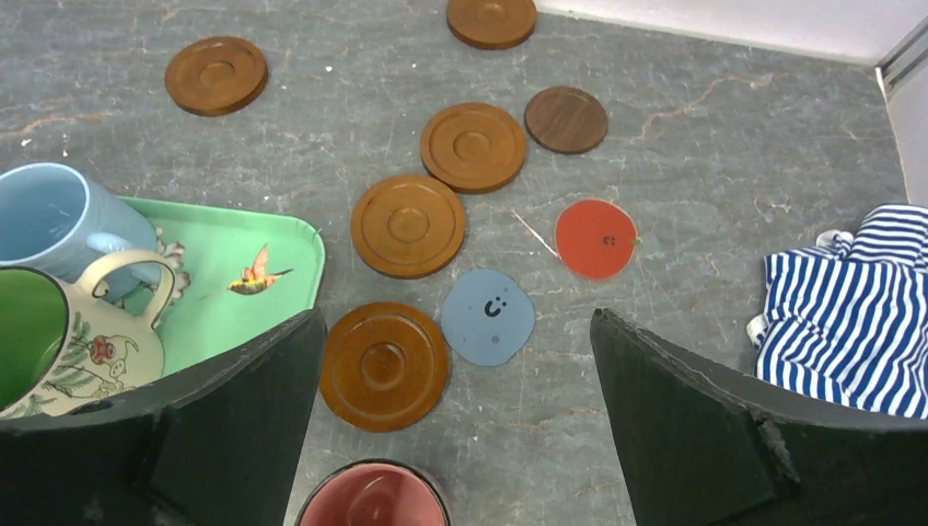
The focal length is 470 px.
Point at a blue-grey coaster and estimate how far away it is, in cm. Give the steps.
Position in the image: (488, 311)
Edge pixels: (454, 285), (518, 349)
Size in the image = sqrt((518 - 454)^2 + (349 - 285)^2) = 91 px
Real size: about 8.2 cm
Depth = focal length * real size / size in the image = 470 * 8.2 / 91 = 42.4 cm
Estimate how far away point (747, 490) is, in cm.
6.8
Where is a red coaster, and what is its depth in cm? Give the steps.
Position in the image: (594, 230)
Edge pixels: (555, 239), (636, 239)
Size in the image = 636 - 555 = 81 px
Real size: about 7.9 cm
Depth = focal length * real size / size in the image = 470 * 7.9 / 81 = 45.8 cm
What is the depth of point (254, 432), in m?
0.099
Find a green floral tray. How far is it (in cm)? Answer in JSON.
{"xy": [236, 298], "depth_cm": 42.4}
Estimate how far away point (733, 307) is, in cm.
43.4
